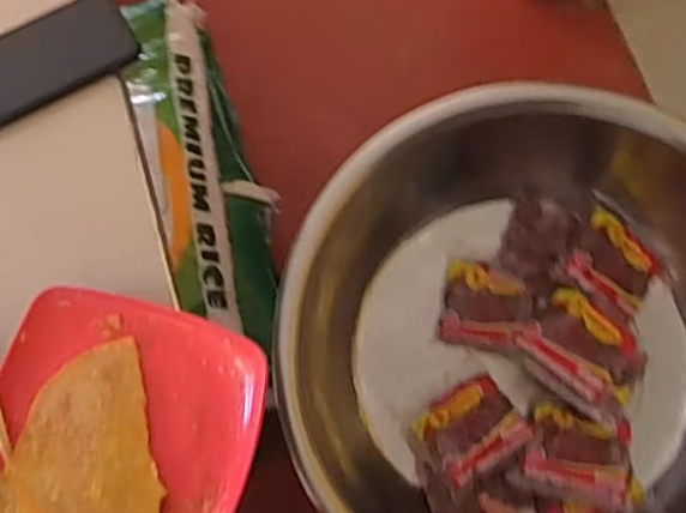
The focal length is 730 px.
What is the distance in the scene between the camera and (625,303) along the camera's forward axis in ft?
3.18

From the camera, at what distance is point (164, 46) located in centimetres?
114.8

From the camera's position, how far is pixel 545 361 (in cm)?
92.4

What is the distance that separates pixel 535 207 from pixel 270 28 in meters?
1.46

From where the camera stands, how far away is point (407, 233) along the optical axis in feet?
3.22

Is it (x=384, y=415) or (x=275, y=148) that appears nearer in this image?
(x=384, y=415)

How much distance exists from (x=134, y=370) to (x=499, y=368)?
55.1 cm

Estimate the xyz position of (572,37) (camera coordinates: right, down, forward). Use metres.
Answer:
(0.531, -0.506, 1.683)

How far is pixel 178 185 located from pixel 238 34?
1.40m

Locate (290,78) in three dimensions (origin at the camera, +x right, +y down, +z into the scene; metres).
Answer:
(-0.164, -0.558, 2.283)

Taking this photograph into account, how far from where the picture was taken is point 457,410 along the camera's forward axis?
92.3 cm

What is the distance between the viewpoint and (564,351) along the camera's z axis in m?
0.94

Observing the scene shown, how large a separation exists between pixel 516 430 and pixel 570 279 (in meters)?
0.21

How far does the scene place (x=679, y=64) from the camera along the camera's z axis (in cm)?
153.8

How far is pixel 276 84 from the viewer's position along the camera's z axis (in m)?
2.31

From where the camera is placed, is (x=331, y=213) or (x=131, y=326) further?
(x=331, y=213)

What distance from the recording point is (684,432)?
0.95 m

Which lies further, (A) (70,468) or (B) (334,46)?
(B) (334,46)

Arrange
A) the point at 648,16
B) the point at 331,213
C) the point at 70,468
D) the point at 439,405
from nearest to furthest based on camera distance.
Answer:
1. the point at 70,468
2. the point at 331,213
3. the point at 439,405
4. the point at 648,16

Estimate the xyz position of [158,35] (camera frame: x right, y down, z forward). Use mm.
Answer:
(-297, -356, 1173)

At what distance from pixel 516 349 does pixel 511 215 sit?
19.7cm

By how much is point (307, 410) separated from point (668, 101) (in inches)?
46.57

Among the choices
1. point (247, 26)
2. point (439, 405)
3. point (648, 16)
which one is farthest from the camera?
point (247, 26)
